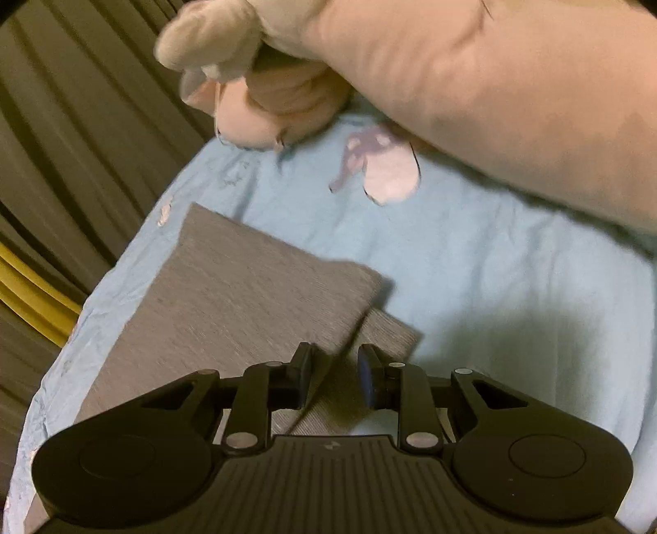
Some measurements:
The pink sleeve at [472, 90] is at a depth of 131 millimeters.
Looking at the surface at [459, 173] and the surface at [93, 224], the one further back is the surface at [93, 224].
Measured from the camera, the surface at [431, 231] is 191 millimeters away.
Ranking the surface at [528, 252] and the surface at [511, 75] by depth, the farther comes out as the surface at [528, 252].
